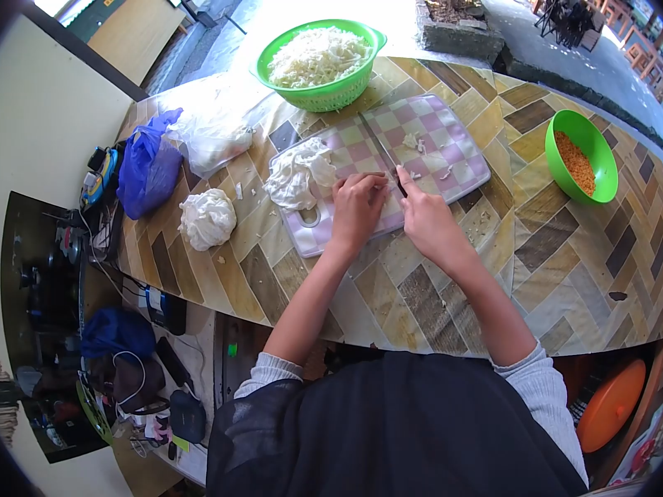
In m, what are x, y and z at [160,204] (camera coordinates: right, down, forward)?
(-0.408, -0.102, 0.501)

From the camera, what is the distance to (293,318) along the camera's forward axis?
1.096 ft

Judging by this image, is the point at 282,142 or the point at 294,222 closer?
the point at 294,222

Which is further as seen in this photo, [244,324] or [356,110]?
[244,324]

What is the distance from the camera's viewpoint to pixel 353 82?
1.151ft

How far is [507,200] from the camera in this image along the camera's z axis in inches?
14.20

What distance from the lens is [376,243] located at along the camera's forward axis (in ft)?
1.316

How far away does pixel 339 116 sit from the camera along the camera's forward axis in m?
0.444

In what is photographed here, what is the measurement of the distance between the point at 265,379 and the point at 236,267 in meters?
0.221

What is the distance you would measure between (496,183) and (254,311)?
480 millimetres

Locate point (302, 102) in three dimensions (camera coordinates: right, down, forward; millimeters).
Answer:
(-52, -250, 386)

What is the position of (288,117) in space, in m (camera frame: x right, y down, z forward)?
(-0.091, -0.270, 0.471)

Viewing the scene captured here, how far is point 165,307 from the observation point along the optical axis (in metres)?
0.598

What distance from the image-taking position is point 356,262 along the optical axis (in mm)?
402

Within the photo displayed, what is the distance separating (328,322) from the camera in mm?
396

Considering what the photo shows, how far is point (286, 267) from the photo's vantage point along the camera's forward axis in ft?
1.394

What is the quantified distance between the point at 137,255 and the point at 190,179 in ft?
0.815

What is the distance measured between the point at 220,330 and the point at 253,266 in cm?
36.7

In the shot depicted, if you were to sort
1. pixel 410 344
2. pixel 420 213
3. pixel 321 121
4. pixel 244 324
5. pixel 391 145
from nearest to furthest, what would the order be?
1. pixel 420 213
2. pixel 410 344
3. pixel 391 145
4. pixel 321 121
5. pixel 244 324

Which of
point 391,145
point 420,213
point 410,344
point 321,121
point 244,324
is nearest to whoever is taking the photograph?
point 420,213

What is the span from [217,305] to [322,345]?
0.212 m

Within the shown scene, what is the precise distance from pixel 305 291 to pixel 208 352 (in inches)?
20.01

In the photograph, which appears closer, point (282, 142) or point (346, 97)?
point (346, 97)
